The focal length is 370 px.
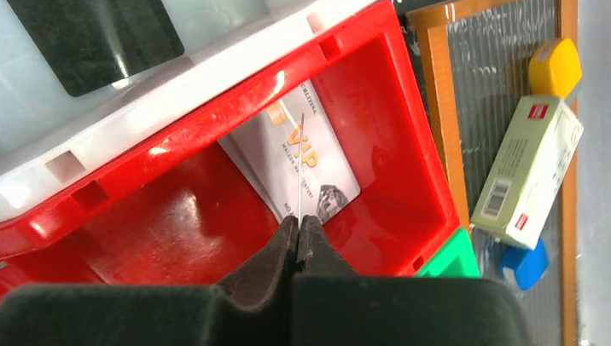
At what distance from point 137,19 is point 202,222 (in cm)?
10.1

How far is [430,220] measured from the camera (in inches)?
7.36

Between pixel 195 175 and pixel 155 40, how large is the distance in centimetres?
6.6

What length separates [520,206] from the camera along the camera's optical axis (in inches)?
10.46

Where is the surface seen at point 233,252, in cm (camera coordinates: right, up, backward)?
(-4.0, -4.5, -20.8)

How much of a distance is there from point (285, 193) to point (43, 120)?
0.381 ft

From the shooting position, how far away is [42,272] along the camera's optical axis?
0.136m

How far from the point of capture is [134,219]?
0.180 m

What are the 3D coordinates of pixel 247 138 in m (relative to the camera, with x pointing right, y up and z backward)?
(-0.030, 0.018, -0.194)

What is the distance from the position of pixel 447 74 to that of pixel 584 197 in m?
0.281

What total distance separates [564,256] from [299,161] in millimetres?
369

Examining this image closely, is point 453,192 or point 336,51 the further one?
point 453,192

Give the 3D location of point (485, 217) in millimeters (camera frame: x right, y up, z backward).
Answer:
(141, -35, -282)

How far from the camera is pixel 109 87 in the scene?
0.541ft

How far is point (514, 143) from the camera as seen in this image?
0.286 metres

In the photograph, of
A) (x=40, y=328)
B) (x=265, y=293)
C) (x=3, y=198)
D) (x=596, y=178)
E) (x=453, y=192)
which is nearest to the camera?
(x=40, y=328)

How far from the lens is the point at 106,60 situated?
16.3cm

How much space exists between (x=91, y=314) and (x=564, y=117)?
331mm

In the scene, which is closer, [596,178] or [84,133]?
[84,133]

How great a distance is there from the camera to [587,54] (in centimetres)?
34.1

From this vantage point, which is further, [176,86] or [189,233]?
[189,233]

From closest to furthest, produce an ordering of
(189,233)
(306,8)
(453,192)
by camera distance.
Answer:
(306,8), (189,233), (453,192)

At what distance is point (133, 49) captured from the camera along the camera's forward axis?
16.7 centimetres
